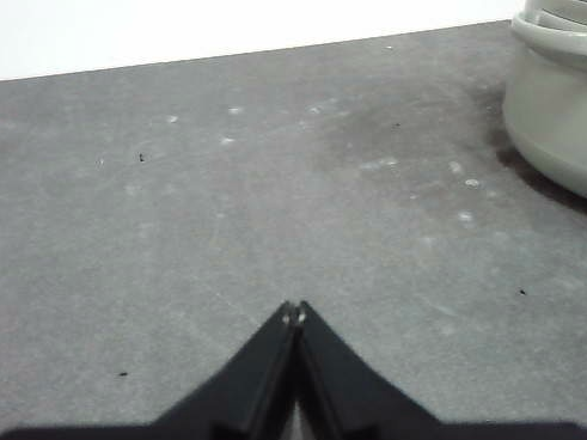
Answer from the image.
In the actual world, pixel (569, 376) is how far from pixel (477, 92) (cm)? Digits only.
36.3
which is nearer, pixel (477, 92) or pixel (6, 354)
pixel (6, 354)
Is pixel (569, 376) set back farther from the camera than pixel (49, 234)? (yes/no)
No.
